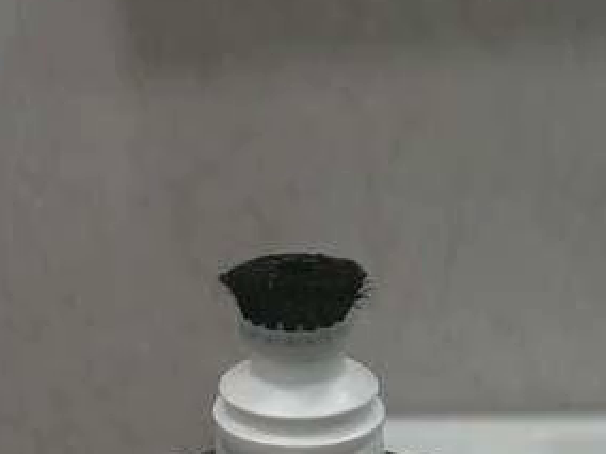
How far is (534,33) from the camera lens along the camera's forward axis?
1.685 ft

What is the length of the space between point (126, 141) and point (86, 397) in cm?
18.0

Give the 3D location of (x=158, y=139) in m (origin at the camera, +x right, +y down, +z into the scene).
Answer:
(-0.093, -0.056, 0.542)

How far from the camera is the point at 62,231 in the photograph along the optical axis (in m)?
0.556

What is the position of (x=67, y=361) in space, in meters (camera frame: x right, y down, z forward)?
(-0.164, 0.094, 0.569)

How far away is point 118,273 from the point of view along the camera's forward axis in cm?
55.7

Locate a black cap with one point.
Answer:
[295, 290]

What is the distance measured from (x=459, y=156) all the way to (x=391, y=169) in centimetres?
4.2

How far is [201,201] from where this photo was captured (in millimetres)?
545

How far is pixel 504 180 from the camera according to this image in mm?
526

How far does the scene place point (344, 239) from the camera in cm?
54.0

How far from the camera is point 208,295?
1.811ft

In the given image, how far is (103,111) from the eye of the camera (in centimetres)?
54.2

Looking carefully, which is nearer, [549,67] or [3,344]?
[549,67]

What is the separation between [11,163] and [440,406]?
1.071 feet

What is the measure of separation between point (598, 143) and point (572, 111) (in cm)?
2.5
